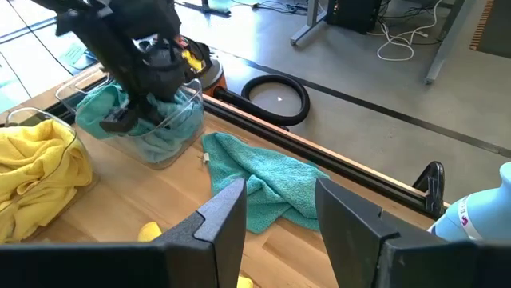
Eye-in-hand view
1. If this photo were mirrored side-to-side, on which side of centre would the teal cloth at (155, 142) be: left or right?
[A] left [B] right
B
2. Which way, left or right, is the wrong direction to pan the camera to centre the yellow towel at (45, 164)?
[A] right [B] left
A
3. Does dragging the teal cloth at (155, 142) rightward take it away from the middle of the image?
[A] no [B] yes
A
